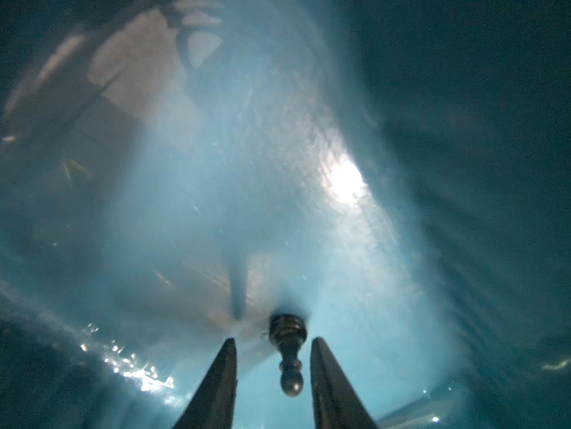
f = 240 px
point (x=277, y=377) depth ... 4.7 in
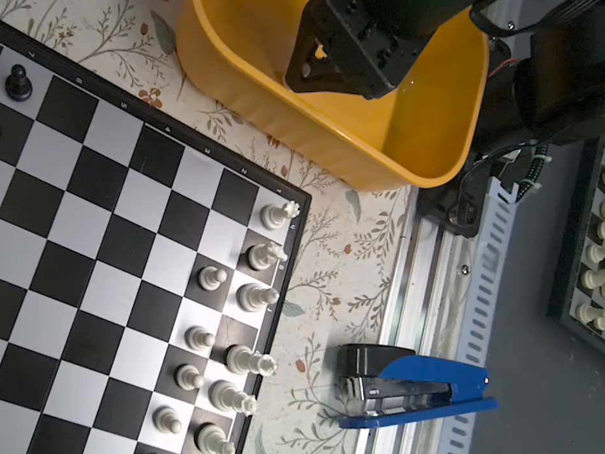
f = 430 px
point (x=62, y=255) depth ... 9.6 in
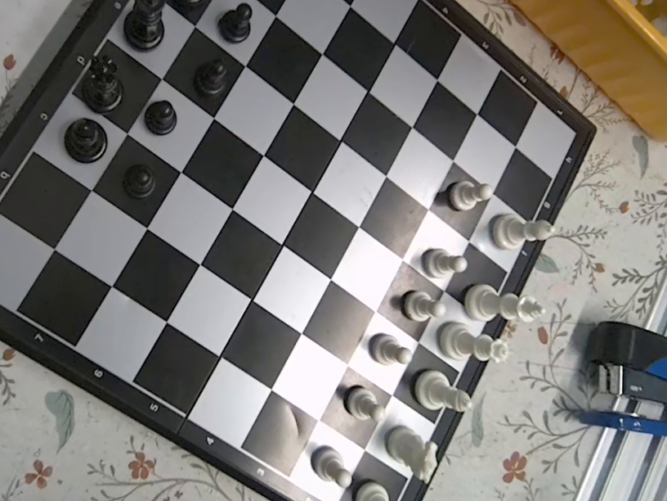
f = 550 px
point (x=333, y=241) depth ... 12.0 in
